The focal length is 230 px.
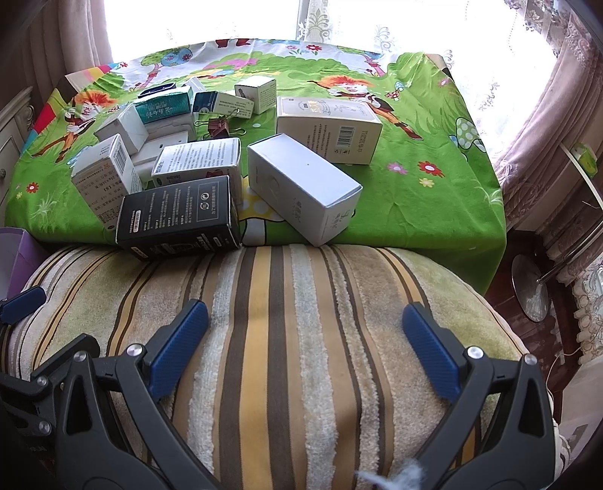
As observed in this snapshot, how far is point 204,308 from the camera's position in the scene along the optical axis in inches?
3.95

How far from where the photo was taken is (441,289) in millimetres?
132

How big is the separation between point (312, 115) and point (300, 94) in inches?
7.86

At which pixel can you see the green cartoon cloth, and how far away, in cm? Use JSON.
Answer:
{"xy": [433, 210], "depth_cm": 20.0}

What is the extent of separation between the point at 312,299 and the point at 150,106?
0.821 ft

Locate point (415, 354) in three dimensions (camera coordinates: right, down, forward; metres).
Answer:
(0.052, 0.057, 0.089)

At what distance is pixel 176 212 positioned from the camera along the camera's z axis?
0.419ft

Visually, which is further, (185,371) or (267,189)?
(267,189)

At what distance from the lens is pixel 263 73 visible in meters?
0.402

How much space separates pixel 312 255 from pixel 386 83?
478 mm

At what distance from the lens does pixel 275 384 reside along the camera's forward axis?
7.6 centimetres

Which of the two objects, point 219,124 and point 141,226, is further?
point 219,124

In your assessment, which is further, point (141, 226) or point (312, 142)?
point (312, 142)

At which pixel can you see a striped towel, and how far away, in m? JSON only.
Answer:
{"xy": [301, 339], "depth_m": 0.094}

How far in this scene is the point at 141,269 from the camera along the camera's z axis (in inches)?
5.24

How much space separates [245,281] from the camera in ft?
0.399

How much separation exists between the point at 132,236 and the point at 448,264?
0.276 m

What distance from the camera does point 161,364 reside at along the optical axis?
61 mm

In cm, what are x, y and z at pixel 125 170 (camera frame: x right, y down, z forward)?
(-14.1, -4.9, 13.6)
